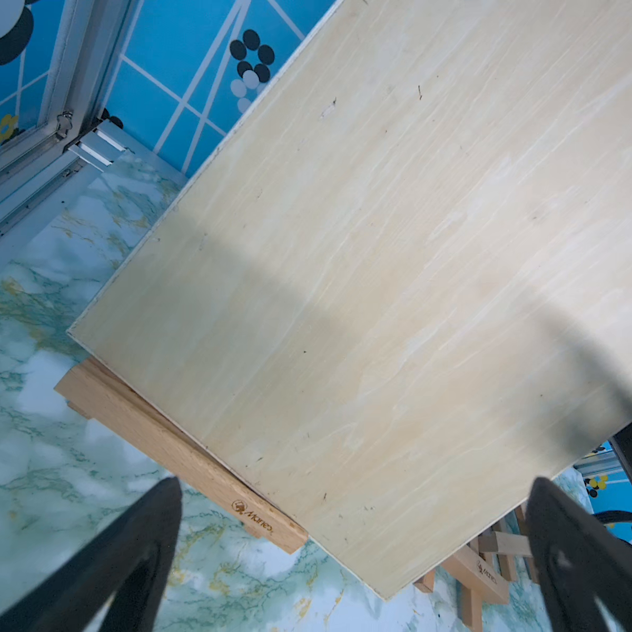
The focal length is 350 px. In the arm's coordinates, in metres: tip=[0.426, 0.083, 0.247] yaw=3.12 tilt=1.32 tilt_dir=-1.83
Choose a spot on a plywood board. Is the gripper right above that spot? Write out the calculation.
Plywood board: pixel (514, 203)
Going straight down, the gripper lands at: (92, 588)
Gap right in the image ≈ 0.059 m
Gap up in the image ≈ 0.127 m
Image right, in the arm's axes = (cos(yaw), sin(yaw)) = (cos(3.12), sin(3.12)) = (-1.000, 0.022)
Image up, in the arm's axes = (-sin(yaw), cos(yaw)) = (-0.022, -1.000)
Move = gap right × image right + gap up × image up = 0.059 × (-1.000, 0.022) + 0.127 × (-0.022, -1.000) = (-0.062, -0.126) m
Target = tip + move = (0.426, 0.083) + (-0.062, -0.126) = (0.364, -0.043) m
Distance to move = √((-0.062)² + (-0.126)²) = 0.140 m
Lined up (within 0.02 m)? 0.140 ≥ 0.02, so no
